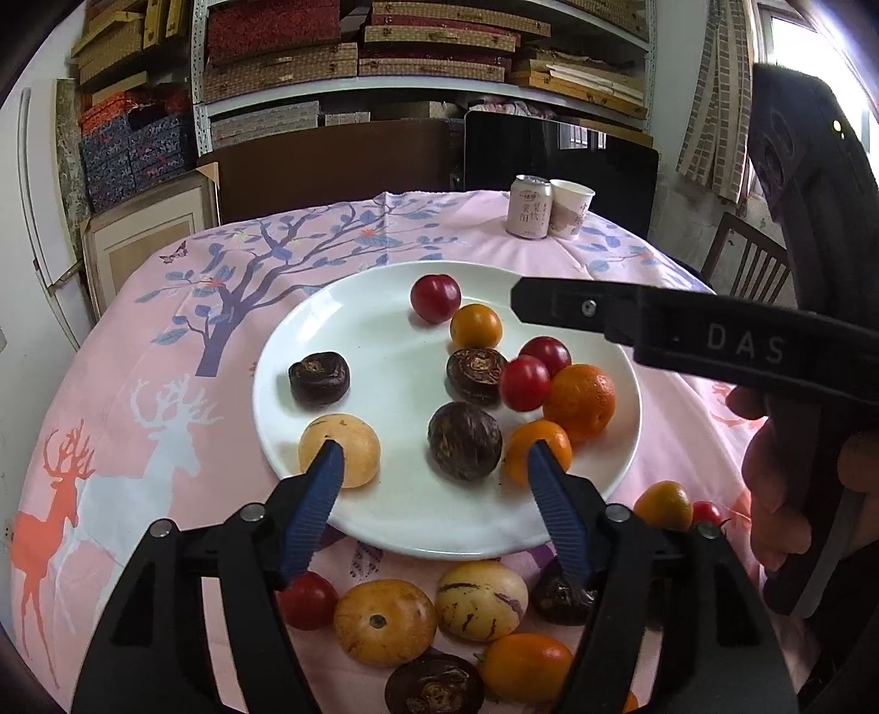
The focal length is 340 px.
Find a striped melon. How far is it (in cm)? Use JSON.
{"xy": [482, 600], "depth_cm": 11.0}
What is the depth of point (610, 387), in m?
0.181
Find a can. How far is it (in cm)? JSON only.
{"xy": [529, 206], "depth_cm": 43.6}
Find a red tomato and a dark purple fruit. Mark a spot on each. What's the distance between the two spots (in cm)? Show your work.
Red tomato: at (525, 383), depth ≈ 18.1 cm
Dark purple fruit: at (465, 440), depth ≈ 17.1 cm
Difference in the image plane ≈ 4.4 cm
Depth difference = 18.1 - 17.1 = 1.0 cm
Straight-line distance = sqrt(difference in the image plane^2 + depth difference^2) = sqrt(4.4^2 + 1.0^2) = 4.5 cm
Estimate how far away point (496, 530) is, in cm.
14.8
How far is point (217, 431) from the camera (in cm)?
19.6
